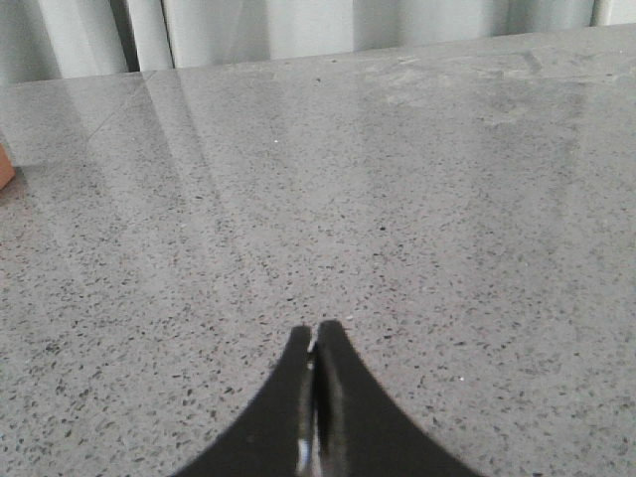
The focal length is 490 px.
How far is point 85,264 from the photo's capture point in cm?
26.8

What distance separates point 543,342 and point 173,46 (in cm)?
56.5

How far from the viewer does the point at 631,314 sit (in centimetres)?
20.2

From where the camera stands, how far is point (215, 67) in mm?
619

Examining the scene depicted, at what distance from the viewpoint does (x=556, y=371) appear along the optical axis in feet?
0.595

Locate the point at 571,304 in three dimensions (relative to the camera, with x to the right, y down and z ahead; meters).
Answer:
(0.109, 0.033, 0.210)

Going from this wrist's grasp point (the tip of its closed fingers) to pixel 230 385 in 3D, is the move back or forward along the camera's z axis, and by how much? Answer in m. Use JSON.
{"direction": "forward", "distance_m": 0.073}

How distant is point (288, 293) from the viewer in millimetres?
233

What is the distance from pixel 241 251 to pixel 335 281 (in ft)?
0.194

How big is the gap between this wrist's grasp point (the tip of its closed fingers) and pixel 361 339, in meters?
0.090

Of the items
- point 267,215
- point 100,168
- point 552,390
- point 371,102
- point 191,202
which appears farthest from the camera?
point 371,102

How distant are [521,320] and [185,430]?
0.456ft

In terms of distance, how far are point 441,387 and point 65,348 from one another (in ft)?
0.523

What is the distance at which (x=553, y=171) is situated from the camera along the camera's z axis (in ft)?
1.017

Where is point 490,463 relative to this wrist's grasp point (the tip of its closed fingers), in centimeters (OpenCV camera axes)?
(5.2, 4.2, 3.8)

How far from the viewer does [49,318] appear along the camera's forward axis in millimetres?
234

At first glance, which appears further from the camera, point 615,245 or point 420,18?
point 420,18

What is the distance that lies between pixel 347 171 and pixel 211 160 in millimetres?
109

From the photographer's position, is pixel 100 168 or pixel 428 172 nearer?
pixel 428 172

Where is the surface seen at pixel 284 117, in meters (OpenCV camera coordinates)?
(-0.027, -0.099, 0.442)

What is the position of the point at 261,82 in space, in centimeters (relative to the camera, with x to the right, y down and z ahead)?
(-5.8, -15.9, 54.0)

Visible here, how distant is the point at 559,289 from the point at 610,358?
0.133 feet

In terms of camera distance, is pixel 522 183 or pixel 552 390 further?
pixel 522 183

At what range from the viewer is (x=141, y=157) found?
0.390 m

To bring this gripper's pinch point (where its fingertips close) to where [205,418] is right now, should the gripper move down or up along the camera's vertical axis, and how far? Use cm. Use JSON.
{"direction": "down", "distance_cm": 3.7}

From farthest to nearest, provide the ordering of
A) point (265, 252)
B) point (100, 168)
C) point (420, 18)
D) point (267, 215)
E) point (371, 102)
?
point (420, 18)
point (371, 102)
point (100, 168)
point (267, 215)
point (265, 252)

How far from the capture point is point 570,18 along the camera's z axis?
2.000 ft
